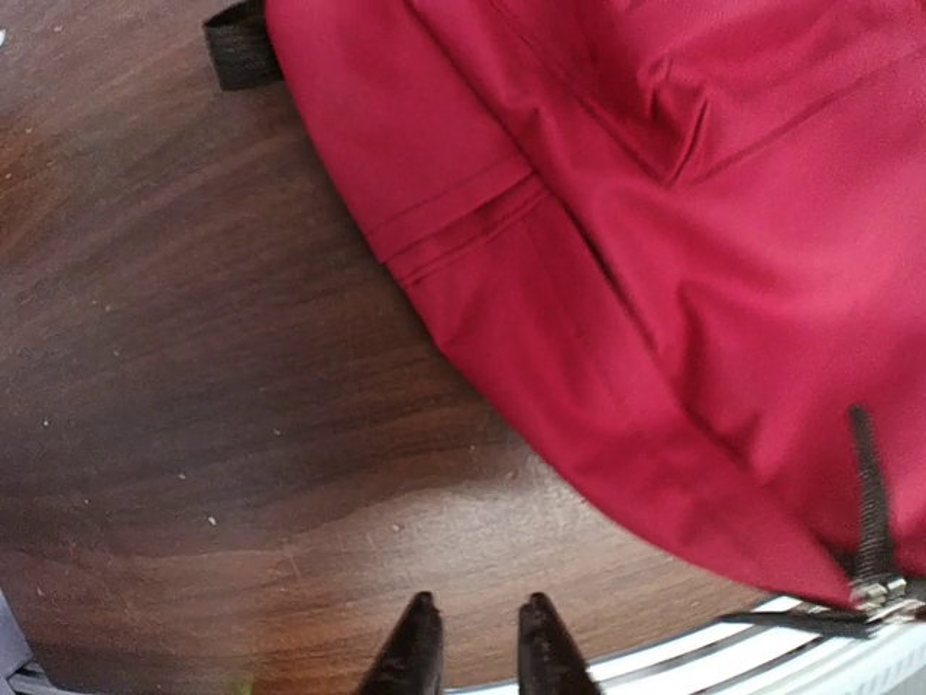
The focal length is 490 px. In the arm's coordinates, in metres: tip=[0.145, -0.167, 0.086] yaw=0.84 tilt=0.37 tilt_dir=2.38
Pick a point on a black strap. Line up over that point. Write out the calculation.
Black strap: pixel (239, 44)
Where the gripper would land: (477, 496)
Offset right in the image ~ -0.086 m
Offset up in the image ~ 0.163 m
Image right, in the arm's axes = (cos(yaw), sin(yaw)) = (cos(0.84), sin(0.84)) = (0.667, 0.745)
Image up, in the arm's axes = (-sin(yaw), cos(yaw)) = (-0.745, 0.667)
Move = offset right * image right + offset up * image up = -0.086 * (0.667, 0.745) + 0.163 * (-0.745, 0.667) = (-0.179, 0.045) m
Goal = tip + move = (0.145, -0.167) + (-0.179, 0.045) = (-0.034, -0.122) m
Length of the move = sqrt((-0.179)**2 + 0.045**2) = 0.185 m
Lined up to begin with (within 0.02 m)? 0.185 >= 0.02, so no
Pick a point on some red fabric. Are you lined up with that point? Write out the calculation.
Red fabric: pixel (644, 210)
Where the gripper would land: (477, 496)
Offset right in the image ~ 0.046 m
Offset up in the image ~ 0.095 m
Image right, in the arm's axes = (cos(yaw), sin(yaw)) = (cos(0.84), sin(0.84)) = (0.667, 0.745)
Image up, in the arm's axes = (-sin(yaw), cos(yaw)) = (-0.745, 0.667)
Move = offset right * image right + offset up * image up = 0.046 * (0.667, 0.745) + 0.095 * (-0.745, 0.667) = (-0.040, 0.098) m
Goal = tip + move = (0.145, -0.167) + (-0.040, 0.098) = (0.105, -0.069) m
Length of the move = sqrt((-0.040)**2 + 0.098**2) = 0.106 m
Lined up (within 0.02 m)? 0.106 >= 0.02, so no
